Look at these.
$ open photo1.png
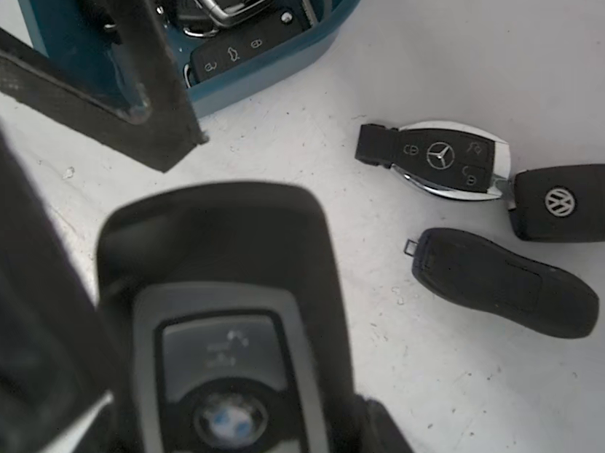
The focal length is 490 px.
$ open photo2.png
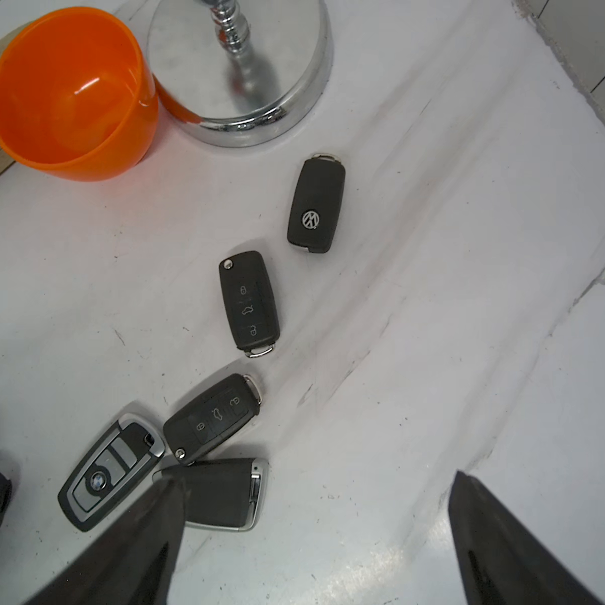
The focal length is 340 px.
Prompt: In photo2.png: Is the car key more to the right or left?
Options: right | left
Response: left

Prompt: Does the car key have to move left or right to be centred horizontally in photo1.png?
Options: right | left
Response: left

